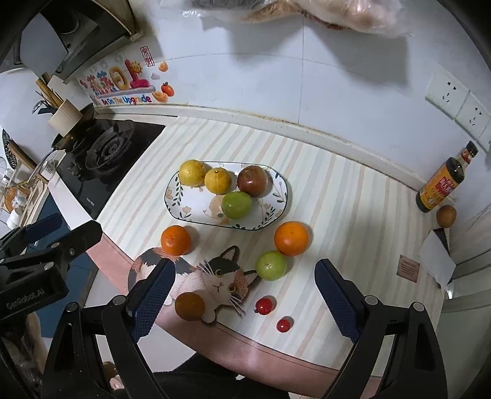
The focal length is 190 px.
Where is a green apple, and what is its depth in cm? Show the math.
Position in the image: (236, 204)
Edge pixels: (221, 200), (250, 209)
Span in pixels = sqrt((250 - 221)**2 + (209 - 200)**2) = 30 px
True span ~ 5.9 cm
Depth = focal length * true span / span in pixels = 190 * 5.9 / 30 = 37.4 cm
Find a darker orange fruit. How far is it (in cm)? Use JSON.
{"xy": [189, 305], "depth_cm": 28.8}
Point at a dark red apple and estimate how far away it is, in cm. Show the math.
Position in the image: (252, 180)
Edge pixels: (239, 173), (266, 187)
Span in pixels = sqrt((266 - 239)**2 + (187 - 173)**2) = 30 px
True span ~ 6.2 cm
Depth = focal length * true span / span in pixels = 190 * 6.2 / 30 = 39.3 cm
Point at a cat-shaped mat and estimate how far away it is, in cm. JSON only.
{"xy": [215, 278], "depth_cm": 35.4}
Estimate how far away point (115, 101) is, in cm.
68.9
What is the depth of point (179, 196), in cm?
43.7
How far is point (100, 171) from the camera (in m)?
0.54
